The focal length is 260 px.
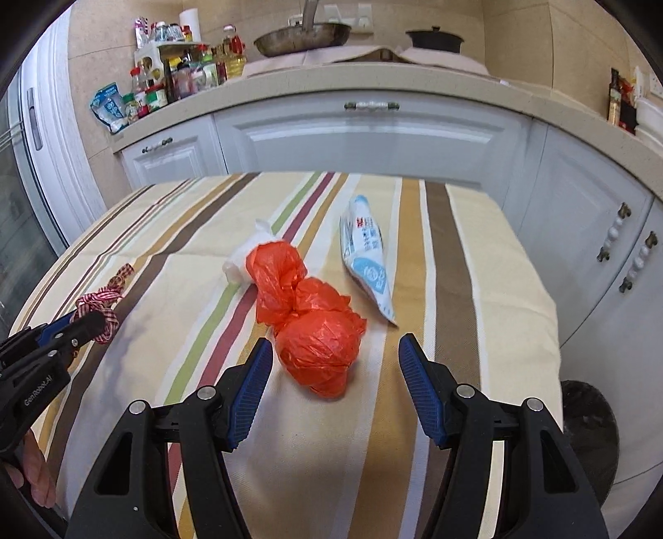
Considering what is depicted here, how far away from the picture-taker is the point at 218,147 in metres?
0.55

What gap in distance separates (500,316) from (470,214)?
0.15 m

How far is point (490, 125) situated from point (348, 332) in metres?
0.63

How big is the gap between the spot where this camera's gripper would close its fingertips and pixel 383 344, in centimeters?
3.6

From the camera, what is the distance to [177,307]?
18.3cm

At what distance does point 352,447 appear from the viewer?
0.11 m

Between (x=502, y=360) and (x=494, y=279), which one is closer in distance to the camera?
(x=502, y=360)

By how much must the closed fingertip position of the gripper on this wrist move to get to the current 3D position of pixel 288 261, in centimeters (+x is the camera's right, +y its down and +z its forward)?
(-2.6, -4.6, 0.9)

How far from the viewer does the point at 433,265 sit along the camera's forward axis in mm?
196

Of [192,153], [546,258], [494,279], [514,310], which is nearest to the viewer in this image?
[514,310]

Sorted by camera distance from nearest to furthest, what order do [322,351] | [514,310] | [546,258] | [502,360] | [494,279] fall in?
1. [322,351]
2. [502,360]
3. [514,310]
4. [494,279]
5. [546,258]

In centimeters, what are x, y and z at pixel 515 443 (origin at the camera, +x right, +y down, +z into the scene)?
(5.9, 5.4, 5.4)

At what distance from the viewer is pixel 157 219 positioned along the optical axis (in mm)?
314

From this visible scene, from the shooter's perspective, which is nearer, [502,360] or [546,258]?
[502,360]

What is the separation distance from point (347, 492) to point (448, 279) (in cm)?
16.1

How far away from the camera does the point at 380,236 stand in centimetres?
18.3

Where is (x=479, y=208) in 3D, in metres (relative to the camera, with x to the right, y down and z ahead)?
(0.176, -0.086, 0.266)

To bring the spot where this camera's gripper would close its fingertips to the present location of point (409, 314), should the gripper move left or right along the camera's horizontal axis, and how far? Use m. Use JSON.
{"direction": "right", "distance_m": 0.049}

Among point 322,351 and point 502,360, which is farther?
point 502,360

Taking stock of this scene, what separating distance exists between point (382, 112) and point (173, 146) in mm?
558

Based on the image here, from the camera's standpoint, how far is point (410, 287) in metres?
0.18

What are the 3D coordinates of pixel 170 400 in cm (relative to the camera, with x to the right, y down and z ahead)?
(-10.6, 7.9, 12.5)

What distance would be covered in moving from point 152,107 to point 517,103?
97.5 cm

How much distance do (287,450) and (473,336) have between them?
132 mm

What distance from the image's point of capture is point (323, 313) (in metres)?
0.12

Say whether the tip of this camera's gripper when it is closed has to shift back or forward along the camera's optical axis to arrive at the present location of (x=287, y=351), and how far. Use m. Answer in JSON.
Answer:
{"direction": "back", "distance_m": 0.019}

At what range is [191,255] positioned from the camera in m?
0.23
